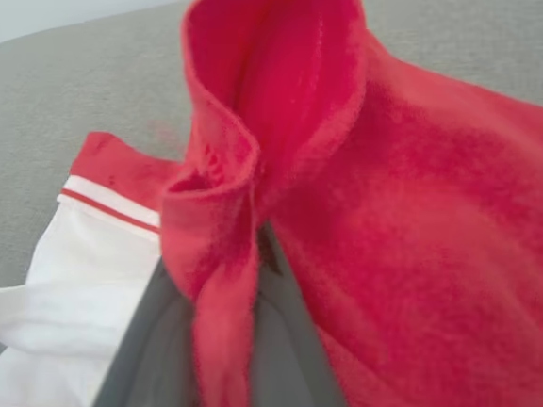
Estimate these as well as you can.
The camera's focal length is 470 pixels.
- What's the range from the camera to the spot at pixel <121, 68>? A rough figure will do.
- roughly 40 centimeters
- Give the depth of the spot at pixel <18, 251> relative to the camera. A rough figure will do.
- roughly 29 centimeters
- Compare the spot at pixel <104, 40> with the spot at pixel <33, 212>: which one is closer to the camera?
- the spot at pixel <33, 212>
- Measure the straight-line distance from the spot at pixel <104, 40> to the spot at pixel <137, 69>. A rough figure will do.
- roughly 12 centimeters
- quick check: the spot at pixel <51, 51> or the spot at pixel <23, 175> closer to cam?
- the spot at pixel <23, 175>
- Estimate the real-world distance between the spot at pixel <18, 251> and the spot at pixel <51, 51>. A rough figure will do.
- roughly 32 centimeters
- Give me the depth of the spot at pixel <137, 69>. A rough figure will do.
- roughly 39 centimeters
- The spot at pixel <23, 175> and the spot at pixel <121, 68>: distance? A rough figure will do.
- roughly 13 centimeters
